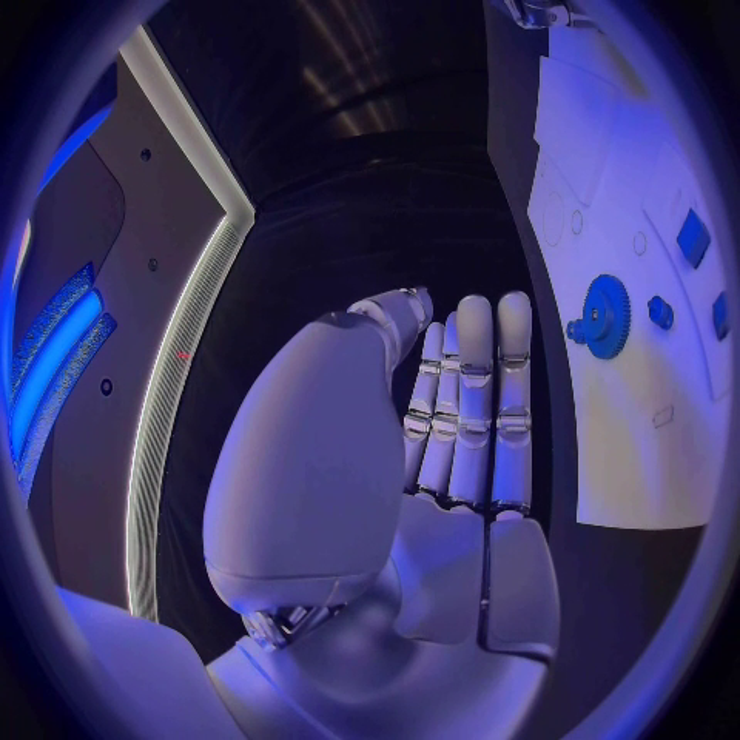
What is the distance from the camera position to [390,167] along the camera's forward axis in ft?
3.324

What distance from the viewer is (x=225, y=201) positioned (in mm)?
1128

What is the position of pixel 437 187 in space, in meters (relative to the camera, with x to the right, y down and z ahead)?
(0.315, -0.720, 0.842)

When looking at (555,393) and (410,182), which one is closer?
(555,393)

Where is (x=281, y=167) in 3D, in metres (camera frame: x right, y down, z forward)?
(-0.674, -1.207, 1.173)

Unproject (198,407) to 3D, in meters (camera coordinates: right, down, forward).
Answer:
(-0.978, 0.164, 0.920)

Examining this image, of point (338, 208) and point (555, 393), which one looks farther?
point (338, 208)

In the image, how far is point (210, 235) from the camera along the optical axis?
106.7 centimetres

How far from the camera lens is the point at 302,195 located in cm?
124.3

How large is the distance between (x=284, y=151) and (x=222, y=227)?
2.022 feet

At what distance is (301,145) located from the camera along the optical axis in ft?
3.404

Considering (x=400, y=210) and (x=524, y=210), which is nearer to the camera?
(x=524, y=210)

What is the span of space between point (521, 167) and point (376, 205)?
31.59 inches

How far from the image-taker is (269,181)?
126.2 centimetres

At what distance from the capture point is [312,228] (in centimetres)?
104.5

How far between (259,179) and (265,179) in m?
0.058

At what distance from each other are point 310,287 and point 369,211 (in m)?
0.431

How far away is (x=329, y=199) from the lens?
1093mm

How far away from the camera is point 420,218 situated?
0.808 metres

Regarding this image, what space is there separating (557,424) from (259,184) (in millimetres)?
2031

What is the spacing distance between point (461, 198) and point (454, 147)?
40.0 centimetres
